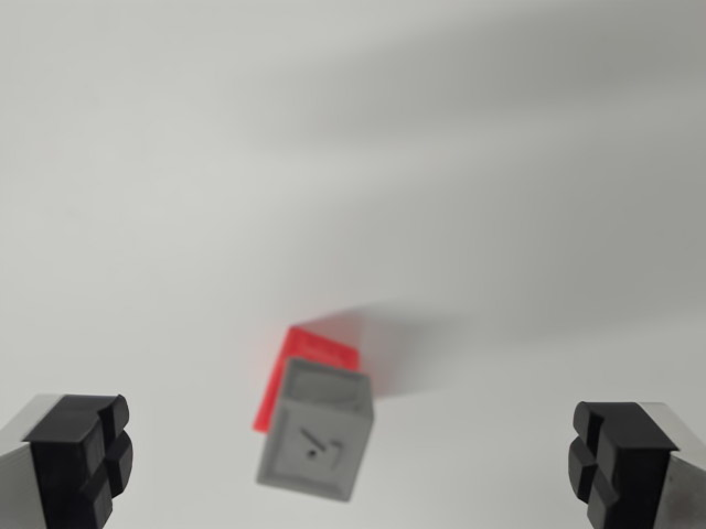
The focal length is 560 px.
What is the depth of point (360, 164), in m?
0.37
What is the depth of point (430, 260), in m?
0.38
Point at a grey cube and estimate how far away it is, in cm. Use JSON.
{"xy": [322, 424], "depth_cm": 30.1}
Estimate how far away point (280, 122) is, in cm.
35.9
